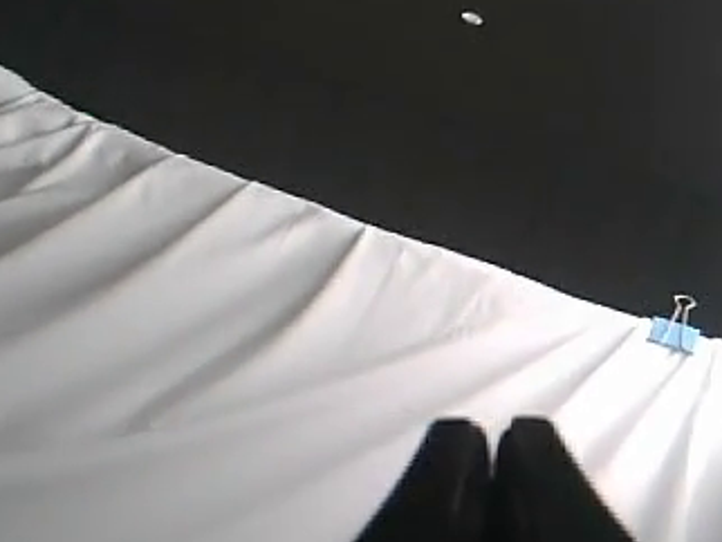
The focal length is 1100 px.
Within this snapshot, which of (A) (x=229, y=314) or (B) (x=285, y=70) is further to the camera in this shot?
(B) (x=285, y=70)

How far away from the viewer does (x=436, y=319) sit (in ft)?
3.776

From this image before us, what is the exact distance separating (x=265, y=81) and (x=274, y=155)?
0.327 meters

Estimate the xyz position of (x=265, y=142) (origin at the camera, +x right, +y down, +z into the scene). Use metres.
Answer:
(-0.376, -0.514, 4.452)

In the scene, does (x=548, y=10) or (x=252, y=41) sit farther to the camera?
(x=252, y=41)

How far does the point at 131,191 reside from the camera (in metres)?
1.214

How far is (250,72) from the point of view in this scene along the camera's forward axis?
454.8 centimetres

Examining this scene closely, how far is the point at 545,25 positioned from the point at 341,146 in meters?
1.109

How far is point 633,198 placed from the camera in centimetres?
418.4

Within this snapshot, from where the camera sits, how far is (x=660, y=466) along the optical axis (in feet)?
3.674

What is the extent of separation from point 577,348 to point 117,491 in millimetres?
491

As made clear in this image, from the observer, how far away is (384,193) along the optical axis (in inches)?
170.18

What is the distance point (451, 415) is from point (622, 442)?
0.179m

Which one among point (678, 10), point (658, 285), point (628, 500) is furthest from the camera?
point (658, 285)

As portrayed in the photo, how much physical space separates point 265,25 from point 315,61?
0.236m

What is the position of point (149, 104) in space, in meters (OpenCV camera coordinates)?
(-0.848, -0.676, 4.569)

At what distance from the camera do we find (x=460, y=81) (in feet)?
13.487

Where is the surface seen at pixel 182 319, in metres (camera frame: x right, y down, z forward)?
(-0.183, 0.050, 1.172)

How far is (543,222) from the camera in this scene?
4206 millimetres

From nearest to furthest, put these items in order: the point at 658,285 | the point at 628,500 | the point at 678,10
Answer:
the point at 628,500, the point at 678,10, the point at 658,285

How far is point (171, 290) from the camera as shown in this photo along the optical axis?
1.179m

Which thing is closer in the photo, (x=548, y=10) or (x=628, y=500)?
(x=628, y=500)

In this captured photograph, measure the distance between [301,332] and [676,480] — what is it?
414 millimetres
